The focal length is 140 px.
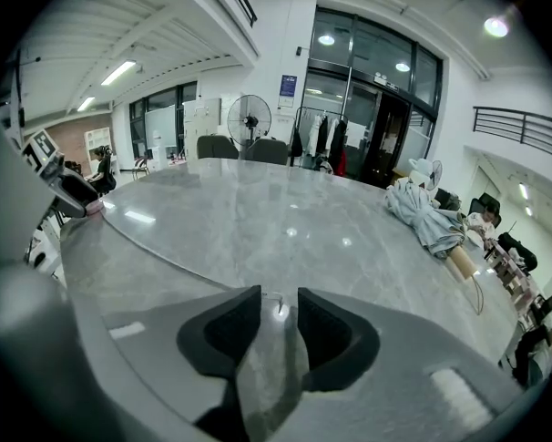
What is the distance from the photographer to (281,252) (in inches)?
6.00

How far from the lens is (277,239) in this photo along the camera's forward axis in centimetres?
17.1

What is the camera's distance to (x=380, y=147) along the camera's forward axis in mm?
2852

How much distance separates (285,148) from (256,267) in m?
1.325

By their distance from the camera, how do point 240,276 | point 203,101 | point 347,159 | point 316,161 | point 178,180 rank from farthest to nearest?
point 316,161 > point 347,159 > point 203,101 > point 178,180 > point 240,276

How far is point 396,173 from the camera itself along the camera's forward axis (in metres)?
2.443

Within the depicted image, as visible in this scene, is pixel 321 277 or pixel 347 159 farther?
pixel 347 159

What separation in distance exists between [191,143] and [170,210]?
3.284 m

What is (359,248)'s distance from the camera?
17.0cm

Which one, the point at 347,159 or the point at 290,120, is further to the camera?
the point at 347,159

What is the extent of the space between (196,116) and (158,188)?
10.149ft

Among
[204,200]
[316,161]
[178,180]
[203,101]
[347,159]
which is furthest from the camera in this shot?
[316,161]

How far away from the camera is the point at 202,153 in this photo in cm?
116.6

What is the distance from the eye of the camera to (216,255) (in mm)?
138

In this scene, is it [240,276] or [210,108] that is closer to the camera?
[240,276]

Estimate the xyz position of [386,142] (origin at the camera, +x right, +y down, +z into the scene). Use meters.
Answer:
(2.842, -2.026, 2.643)

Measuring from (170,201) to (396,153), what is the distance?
160.44 inches

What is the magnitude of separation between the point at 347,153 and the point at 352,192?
3161mm

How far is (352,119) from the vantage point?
7.675 feet

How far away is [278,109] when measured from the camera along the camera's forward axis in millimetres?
2276

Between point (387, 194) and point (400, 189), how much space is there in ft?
0.122

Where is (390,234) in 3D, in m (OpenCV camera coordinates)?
(0.209, 0.025, 0.206)

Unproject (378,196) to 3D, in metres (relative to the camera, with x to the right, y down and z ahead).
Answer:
(0.347, -0.083, 0.395)
